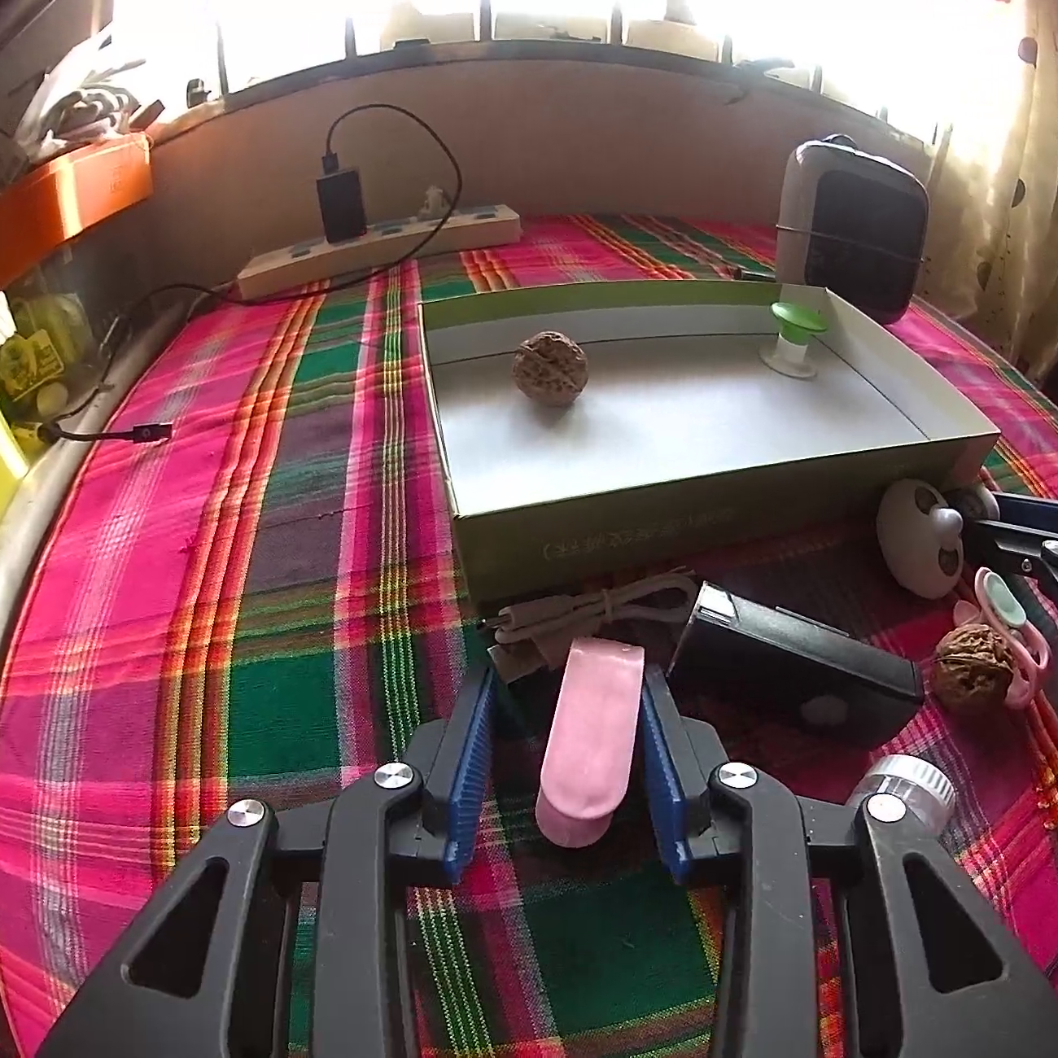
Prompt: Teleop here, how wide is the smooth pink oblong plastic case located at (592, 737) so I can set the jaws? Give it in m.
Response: 0.018 meters

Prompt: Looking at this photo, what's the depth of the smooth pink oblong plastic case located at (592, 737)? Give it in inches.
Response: 3.9 inches

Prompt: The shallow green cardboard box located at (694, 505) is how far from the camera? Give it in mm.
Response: 136 millimeters

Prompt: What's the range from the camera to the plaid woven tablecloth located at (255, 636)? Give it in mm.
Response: 136 millimeters

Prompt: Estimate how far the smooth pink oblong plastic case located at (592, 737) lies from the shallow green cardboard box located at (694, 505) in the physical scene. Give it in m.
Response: 0.071 meters

